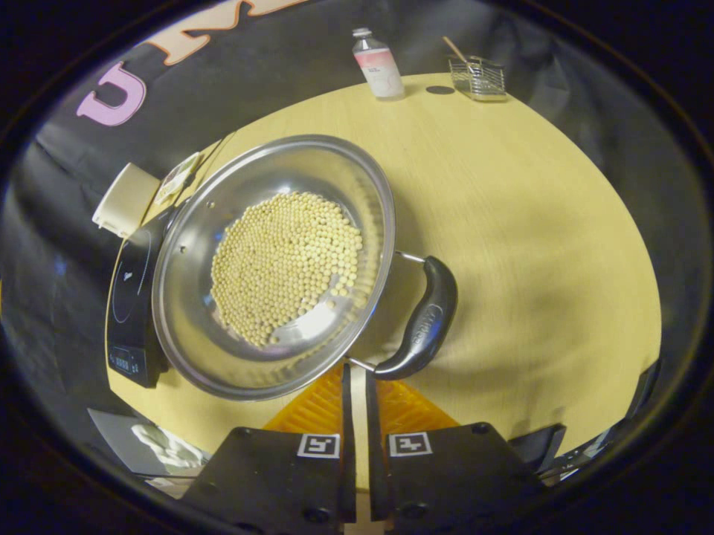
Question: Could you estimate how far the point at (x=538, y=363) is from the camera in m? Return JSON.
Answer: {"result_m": 0.138}

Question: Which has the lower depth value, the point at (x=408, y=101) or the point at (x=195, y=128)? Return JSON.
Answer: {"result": "point at (x=408, y=101)"}

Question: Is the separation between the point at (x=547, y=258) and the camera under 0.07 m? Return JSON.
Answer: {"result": false}

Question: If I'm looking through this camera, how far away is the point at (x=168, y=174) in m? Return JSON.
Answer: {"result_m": 0.515}

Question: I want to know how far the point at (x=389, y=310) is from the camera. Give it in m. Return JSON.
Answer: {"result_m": 0.197}

